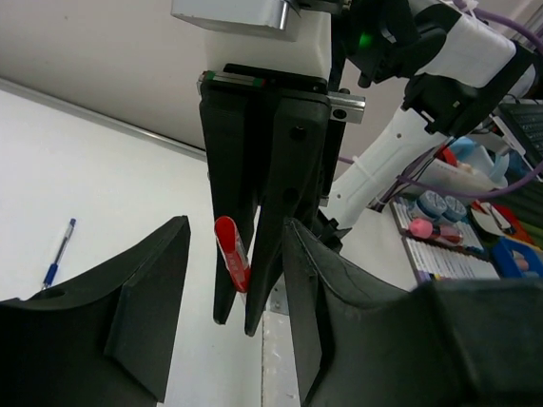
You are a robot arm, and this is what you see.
(1) To make the blue pen near (51, 276) bump the red pen near (227, 233) by a sideways shove, should the shove go rightward or leftward, as the camera sees it?
(A) rightward (B) leftward
Solution: A
(2) In a nearest-first ordering of the red pen near (227, 233) and the blue pen near (51, 276) by distance from the camera, would placing the blue pen near (51, 276) first be correct or wrong?
(A) wrong (B) correct
Solution: A
(3) Sweeping the red pen near (227, 233) away from the blue pen near (51, 276) means moving it which way in the image, left or right?
(A) left (B) right
Solution: B
